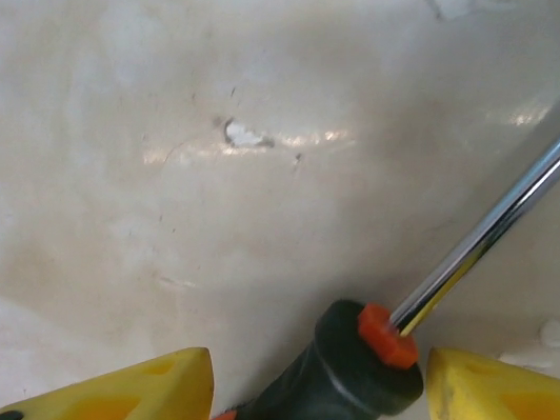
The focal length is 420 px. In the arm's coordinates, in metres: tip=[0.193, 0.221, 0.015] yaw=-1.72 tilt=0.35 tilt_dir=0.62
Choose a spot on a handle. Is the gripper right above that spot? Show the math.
Handle: at (343, 365)
Spot straight below the gripper: (319, 368)
Offset right in the picture: about 0.006 m
Offset up in the picture: about 0.006 m
Picture right, in the arm's axes = (cos(yaw), sin(yaw)) = (cos(-1.72), sin(-1.72)) = (-0.149, -0.989)
Picture up, in the arm's axes = (-sin(yaw), cos(yaw)) = (0.989, -0.149)
Move = offset right * picture right + offset up * picture up = 0.006 * (-0.149, -0.989) + 0.006 * (0.989, -0.149) = (0.005, -0.007) m
New position = tip + move = (0.193, 0.221) + (0.005, -0.007) = (0.198, 0.214) m
Distance to move = sqrt(0.005^2 + (-0.007)^2) = 0.009 m
Lined up (within 0.02 m)? 0.009 < 0.02, so yes
